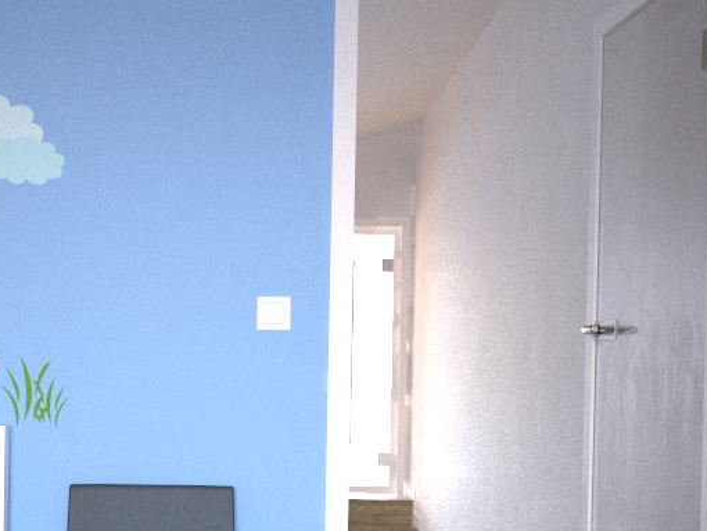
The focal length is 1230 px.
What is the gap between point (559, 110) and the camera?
5264 millimetres

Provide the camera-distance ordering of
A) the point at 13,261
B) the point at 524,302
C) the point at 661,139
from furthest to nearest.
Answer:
the point at 524,302 → the point at 661,139 → the point at 13,261

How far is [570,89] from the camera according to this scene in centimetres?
510

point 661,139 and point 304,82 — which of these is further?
point 661,139

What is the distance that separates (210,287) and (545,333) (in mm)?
2652

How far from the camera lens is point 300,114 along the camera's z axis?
301 cm

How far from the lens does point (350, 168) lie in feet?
9.83

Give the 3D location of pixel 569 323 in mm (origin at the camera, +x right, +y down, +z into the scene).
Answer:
(844, 235, 4954)

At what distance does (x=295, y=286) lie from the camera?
2973 millimetres

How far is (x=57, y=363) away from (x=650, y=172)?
1.76 m

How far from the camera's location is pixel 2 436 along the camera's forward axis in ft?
9.18

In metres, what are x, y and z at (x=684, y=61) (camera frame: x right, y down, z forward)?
(0.86, -0.53, 3.43)

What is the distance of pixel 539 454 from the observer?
5328 mm

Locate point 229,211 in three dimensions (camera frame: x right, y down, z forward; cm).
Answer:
(-30, -13, 297)

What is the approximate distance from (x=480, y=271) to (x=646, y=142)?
3.23 m

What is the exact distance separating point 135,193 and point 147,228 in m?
0.09

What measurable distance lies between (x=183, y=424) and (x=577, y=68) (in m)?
2.70

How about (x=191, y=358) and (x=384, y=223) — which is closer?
(x=191, y=358)

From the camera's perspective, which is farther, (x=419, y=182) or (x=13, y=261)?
(x=419, y=182)

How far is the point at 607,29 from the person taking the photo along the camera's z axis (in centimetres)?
398

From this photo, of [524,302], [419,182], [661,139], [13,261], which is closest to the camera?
[13,261]

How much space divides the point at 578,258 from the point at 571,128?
546 millimetres

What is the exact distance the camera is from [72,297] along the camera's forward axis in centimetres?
292
